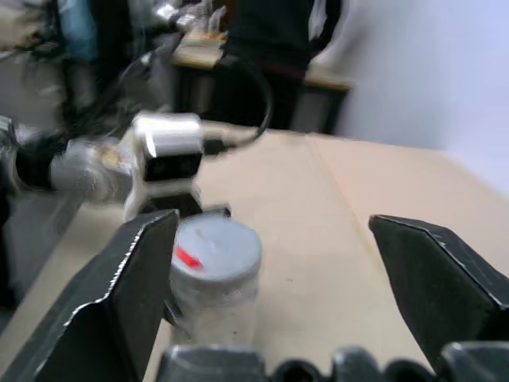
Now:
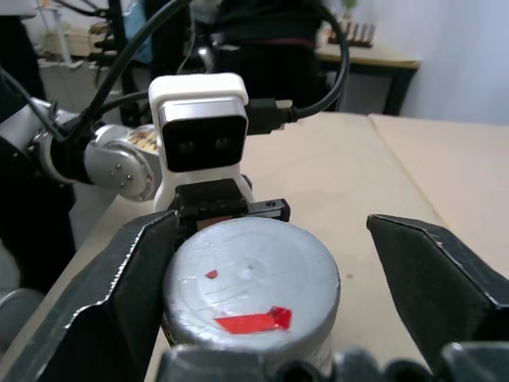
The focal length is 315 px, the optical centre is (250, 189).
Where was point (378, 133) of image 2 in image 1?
[312, 150]
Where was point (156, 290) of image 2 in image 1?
on the gripper
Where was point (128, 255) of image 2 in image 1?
on the gripper
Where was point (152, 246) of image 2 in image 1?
on the gripper
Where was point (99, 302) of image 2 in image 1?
on the gripper
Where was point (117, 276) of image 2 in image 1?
on the gripper
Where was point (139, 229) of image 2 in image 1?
on the gripper
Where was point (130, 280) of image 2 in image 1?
on the gripper
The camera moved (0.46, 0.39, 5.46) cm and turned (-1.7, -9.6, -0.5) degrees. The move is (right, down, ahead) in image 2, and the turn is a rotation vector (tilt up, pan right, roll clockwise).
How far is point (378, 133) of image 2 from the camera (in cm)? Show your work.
Match in image 1: (312, 150)
Lens distortion: small
With the camera's turn undone = (312, 150) rotated by (1.7, 9.6, 0.5) degrees = (370, 139)
Disparity in x = 370 - 378 = -8 px, too small to triangulate
Depth ~ 59.2 cm
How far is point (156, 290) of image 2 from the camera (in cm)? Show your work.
Match in image 1: it moves with the camera, so can't triangulate
Depth ~ 7.5 cm
